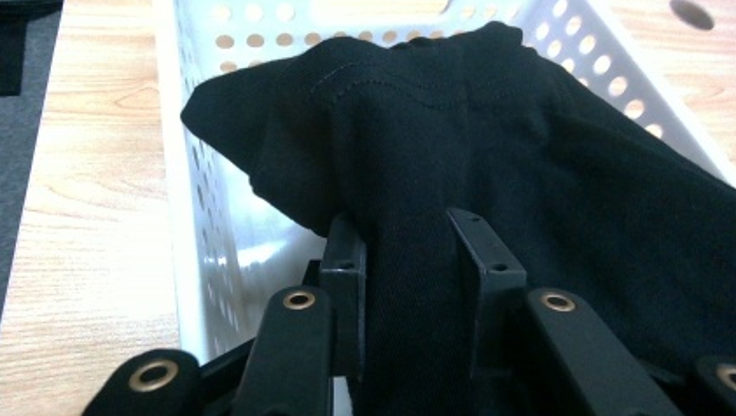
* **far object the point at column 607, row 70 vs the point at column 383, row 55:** point at column 607, row 70
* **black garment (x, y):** column 486, row 147
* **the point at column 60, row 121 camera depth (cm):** 19.2
